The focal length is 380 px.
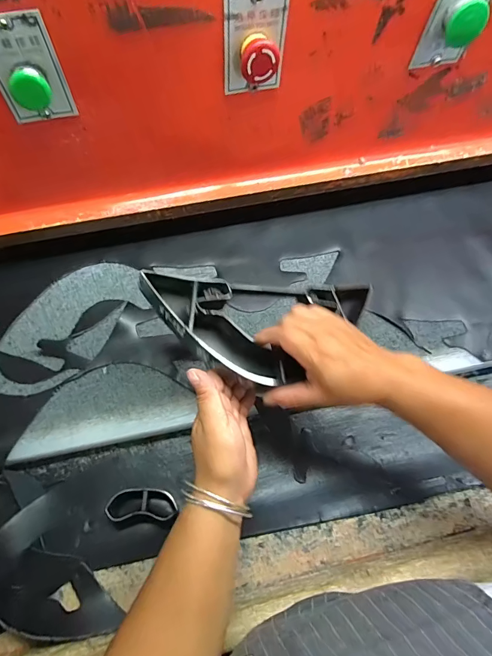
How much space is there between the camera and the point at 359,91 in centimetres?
46.3

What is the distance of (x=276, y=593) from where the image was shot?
394 millimetres

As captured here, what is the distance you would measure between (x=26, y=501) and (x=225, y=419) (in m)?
0.30

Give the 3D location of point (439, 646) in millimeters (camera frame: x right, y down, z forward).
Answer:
(111, 184, 212)

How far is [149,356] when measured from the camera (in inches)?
19.62

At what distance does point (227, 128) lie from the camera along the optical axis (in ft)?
1.51

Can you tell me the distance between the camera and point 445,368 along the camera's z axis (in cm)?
51.4

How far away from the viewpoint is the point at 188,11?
0.35 m

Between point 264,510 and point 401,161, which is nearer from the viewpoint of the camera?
point 264,510

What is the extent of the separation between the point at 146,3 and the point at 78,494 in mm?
510

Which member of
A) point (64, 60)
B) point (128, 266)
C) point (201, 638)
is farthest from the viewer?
point (128, 266)

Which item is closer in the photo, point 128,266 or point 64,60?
point 64,60

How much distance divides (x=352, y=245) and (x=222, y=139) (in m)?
0.24

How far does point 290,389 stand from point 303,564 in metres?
0.22

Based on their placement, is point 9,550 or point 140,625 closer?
point 140,625

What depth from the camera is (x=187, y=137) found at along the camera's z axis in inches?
18.17

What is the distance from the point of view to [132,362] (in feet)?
1.62

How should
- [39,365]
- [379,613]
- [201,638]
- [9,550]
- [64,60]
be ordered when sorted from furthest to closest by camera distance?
1. [39,365]
2. [9,550]
3. [64,60]
4. [201,638]
5. [379,613]

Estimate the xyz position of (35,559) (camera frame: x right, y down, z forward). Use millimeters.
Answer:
(-241, 265, 411)

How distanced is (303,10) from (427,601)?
49.7 centimetres

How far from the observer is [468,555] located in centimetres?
41.1

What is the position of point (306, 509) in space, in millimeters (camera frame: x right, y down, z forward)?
(73, 220, 450)

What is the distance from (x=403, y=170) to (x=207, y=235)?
30.1 cm
